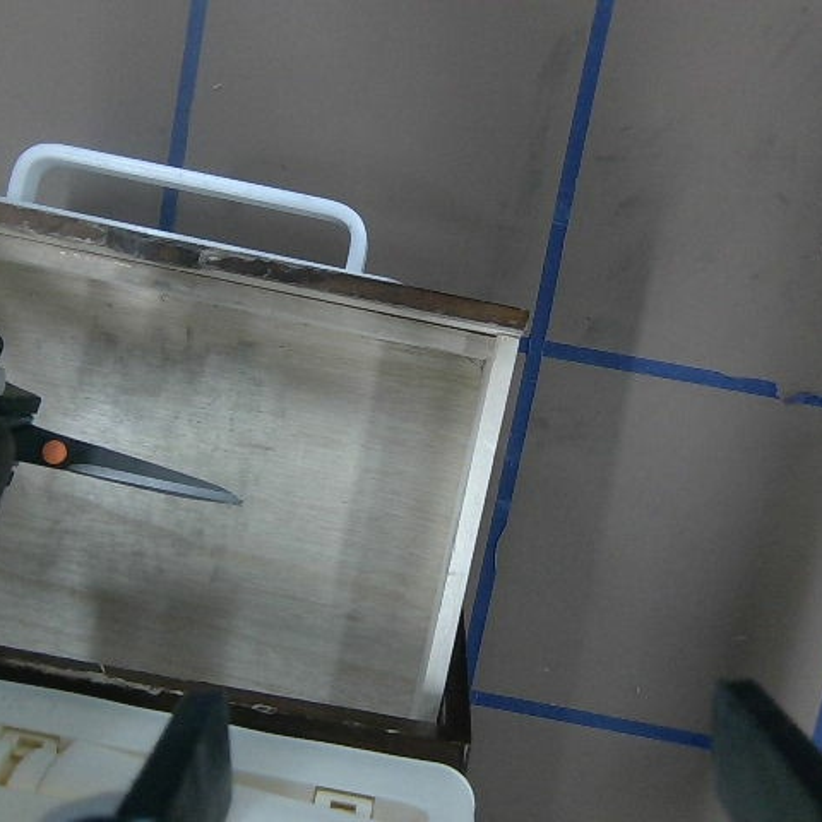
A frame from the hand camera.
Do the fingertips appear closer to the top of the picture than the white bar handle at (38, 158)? No.
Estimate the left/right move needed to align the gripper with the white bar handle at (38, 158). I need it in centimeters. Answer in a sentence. To line the gripper up with the white bar handle at (38, 158), it needs to move 18.0 centimeters to the left.
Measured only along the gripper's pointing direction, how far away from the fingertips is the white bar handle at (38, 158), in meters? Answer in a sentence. The fingertips would draw level with the white bar handle at (38, 158) after a forward move of 0.214 meters.
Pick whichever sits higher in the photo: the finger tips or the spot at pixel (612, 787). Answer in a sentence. The finger tips are higher in the photo.
